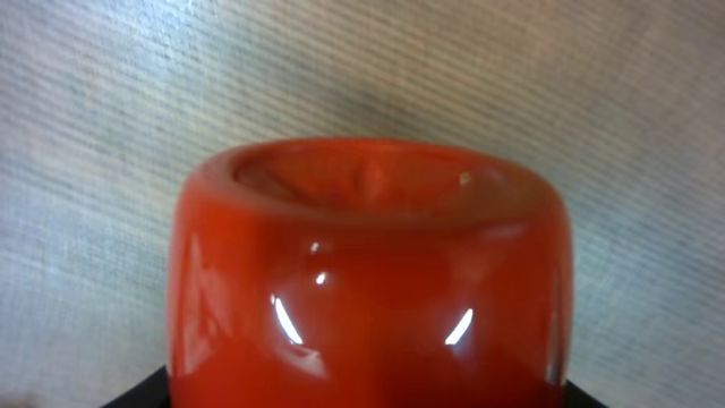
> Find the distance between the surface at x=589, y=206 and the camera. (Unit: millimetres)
~97 mm
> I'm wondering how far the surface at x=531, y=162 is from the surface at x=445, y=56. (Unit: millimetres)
~35 mm
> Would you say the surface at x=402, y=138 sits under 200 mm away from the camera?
Yep
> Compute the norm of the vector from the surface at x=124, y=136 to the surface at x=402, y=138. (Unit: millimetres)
~70 mm
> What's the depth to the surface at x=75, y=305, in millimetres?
~103 mm
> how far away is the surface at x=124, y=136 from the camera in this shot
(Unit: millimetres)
~91 mm
